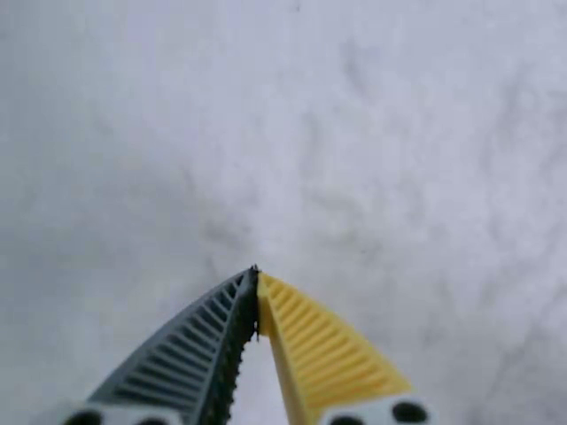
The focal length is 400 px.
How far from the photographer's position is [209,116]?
12.3 cm

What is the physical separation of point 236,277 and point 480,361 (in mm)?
90

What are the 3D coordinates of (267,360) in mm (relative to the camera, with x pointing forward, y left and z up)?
(142, 6, -52)

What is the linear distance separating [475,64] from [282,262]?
0.084 metres

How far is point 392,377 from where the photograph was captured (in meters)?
0.087

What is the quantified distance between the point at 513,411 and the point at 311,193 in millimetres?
107

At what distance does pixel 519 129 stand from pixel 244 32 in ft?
0.285

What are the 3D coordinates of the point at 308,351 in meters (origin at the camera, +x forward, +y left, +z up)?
(0.095, -0.006, -0.033)

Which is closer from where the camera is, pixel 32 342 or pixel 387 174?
pixel 387 174

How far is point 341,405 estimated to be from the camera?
80 millimetres

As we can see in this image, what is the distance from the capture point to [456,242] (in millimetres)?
129

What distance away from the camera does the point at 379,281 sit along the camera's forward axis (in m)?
0.134

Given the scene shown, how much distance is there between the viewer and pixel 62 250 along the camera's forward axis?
13.6cm

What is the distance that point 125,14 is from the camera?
11.7cm

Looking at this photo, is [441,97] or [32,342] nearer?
[441,97]

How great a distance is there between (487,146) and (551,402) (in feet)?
0.314

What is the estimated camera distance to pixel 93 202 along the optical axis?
0.432 feet

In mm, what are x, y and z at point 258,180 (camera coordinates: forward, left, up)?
(128, 8, 11)

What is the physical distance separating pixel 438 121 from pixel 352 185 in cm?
3.2

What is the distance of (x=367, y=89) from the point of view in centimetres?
11.9
